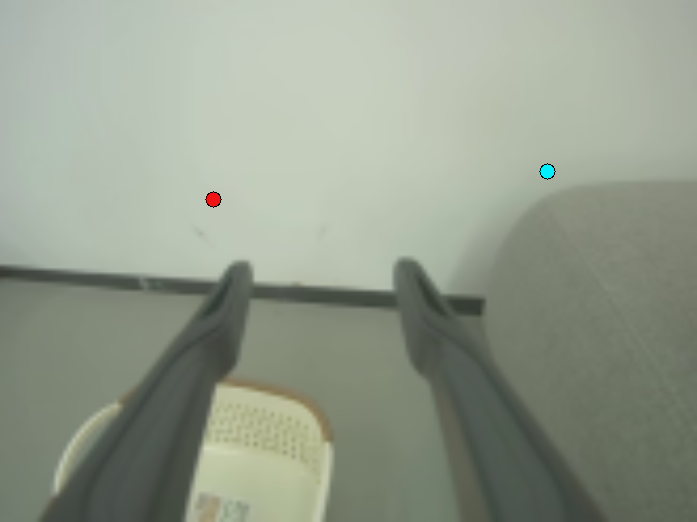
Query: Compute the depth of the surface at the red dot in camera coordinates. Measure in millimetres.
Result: 653 mm
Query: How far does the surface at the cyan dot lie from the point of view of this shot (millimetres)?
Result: 553 mm
